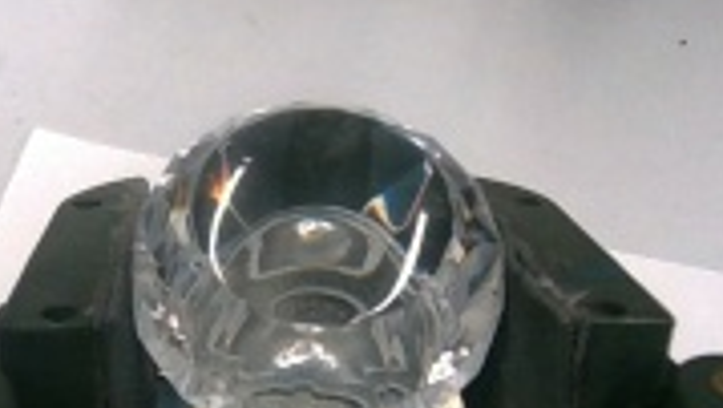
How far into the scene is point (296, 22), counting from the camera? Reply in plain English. Its depth is about 0.188 meters.
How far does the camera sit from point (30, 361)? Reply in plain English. Looks like 0.073 meters.
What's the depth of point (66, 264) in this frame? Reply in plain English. About 0.082 meters.
